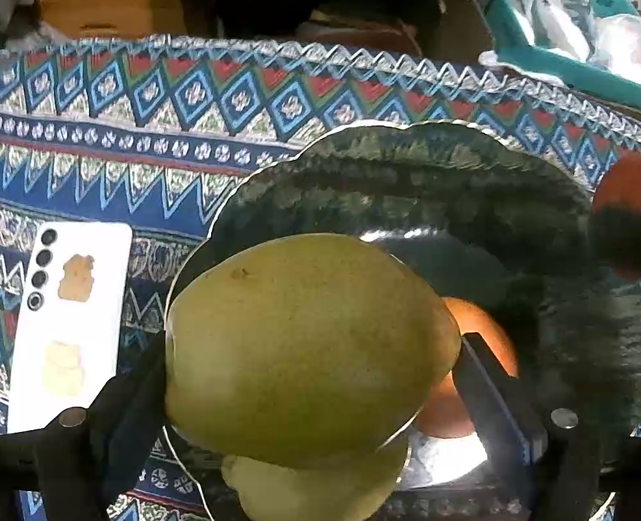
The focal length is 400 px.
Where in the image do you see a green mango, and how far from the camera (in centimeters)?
(313,349), 7.8 centimeters

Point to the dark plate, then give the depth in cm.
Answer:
(566, 206), 18.7 cm

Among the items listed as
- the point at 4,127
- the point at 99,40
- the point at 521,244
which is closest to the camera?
the point at 521,244

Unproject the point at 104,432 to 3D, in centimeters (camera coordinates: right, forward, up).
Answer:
(-4.3, 6.6, -3.6)

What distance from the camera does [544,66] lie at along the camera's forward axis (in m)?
0.369

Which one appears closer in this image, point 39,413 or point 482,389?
point 482,389

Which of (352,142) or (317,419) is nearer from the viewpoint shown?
(317,419)

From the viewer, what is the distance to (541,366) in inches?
7.83

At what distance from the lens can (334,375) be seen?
7.8cm

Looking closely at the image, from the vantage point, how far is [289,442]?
7.9 cm

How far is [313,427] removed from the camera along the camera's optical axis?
7.8 cm

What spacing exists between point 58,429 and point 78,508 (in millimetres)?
24

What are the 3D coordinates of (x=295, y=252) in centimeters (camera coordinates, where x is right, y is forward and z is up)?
(-0.6, 9.2, 0.2)

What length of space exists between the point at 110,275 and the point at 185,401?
16.9 cm

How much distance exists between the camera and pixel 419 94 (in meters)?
0.274

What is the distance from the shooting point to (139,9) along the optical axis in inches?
21.60

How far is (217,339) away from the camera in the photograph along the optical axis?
79 mm

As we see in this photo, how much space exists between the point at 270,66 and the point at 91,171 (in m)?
0.150

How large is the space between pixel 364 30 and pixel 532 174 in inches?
22.77
